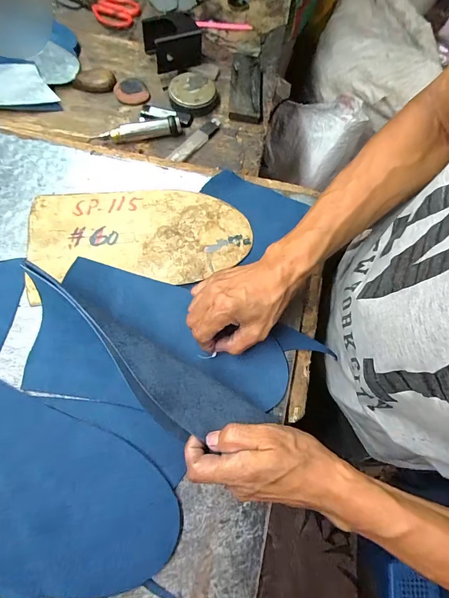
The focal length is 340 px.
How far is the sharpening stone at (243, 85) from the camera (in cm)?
58.4
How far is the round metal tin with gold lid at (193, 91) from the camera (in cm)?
55.4
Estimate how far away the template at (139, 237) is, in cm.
43.8
